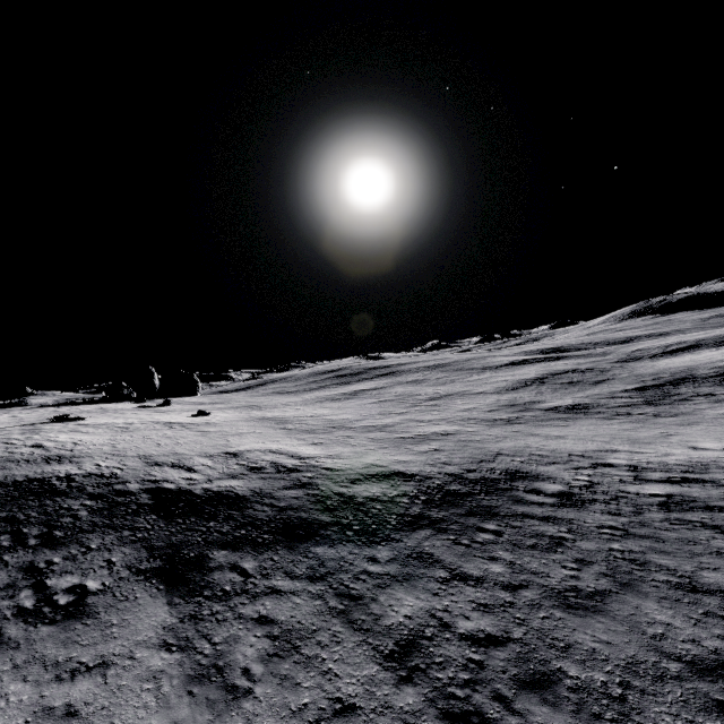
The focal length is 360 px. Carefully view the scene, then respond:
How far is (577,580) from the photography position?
9.95 meters

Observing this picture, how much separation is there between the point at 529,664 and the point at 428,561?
4.07m

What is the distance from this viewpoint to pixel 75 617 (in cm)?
984

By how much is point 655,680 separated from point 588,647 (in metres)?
1.15

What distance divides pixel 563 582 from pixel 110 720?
11.0 metres

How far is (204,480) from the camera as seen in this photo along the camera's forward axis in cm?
1869

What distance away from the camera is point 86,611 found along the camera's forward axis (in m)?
10.0

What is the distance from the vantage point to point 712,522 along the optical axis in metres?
11.6

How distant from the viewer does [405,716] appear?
7.01 meters

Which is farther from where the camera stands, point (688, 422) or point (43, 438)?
point (43, 438)

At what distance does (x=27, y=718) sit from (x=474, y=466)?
1716 cm

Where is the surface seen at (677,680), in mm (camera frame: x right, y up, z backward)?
(6130, -6196, -7043)

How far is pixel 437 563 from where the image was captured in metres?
11.4

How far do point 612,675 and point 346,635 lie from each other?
5.72 metres

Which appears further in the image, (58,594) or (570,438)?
(570,438)

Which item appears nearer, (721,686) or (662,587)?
(721,686)

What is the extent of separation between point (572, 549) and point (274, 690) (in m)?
9.23

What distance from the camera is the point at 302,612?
984cm

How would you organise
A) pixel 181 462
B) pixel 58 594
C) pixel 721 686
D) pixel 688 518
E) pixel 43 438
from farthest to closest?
pixel 43 438 → pixel 181 462 → pixel 688 518 → pixel 58 594 → pixel 721 686

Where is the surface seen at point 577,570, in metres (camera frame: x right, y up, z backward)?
(6.16, -5.96, -10.34)

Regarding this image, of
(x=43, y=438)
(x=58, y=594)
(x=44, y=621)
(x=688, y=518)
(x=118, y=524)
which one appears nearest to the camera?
(x=44, y=621)

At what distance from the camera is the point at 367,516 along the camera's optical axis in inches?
579

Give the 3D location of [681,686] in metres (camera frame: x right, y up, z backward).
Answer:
(6.12, -6.21, -6.93)
